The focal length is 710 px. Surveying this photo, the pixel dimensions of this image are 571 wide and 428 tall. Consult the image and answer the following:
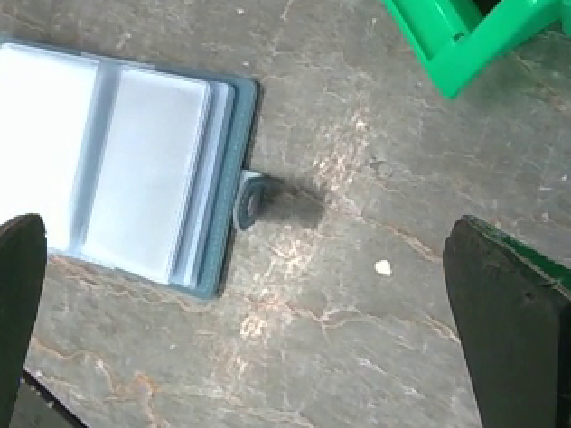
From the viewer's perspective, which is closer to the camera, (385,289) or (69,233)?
(385,289)

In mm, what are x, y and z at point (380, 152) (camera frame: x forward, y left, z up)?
(304, -40, 27)

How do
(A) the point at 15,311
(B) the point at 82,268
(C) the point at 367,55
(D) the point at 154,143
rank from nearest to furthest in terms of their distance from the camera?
(A) the point at 15,311
(C) the point at 367,55
(D) the point at 154,143
(B) the point at 82,268

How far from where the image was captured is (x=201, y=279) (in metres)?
0.330

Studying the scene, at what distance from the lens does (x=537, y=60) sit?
28.0cm

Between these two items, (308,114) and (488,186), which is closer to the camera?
(488,186)

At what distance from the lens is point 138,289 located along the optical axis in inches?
13.81

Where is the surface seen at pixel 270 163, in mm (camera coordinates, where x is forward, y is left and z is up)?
(324, 7, 24)

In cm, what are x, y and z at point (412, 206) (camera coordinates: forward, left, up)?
(29.9, -5.3, 0.4)

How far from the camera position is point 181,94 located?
32.6 cm

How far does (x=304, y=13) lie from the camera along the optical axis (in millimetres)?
317

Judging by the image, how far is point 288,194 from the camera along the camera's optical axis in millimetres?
320

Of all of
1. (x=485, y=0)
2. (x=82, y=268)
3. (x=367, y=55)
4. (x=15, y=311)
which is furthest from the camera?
(x=82, y=268)

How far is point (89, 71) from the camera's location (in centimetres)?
34.3

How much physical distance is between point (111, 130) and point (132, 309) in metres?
0.089

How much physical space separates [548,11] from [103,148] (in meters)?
0.212

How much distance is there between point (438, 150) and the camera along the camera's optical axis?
0.966 feet

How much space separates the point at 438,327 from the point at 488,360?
0.556 feet

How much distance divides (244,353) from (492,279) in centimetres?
21.7

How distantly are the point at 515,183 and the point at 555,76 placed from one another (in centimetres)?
4.4

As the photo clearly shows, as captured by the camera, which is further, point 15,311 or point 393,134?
point 393,134

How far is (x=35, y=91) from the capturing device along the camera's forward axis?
346 mm

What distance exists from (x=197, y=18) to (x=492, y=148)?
0.153 m
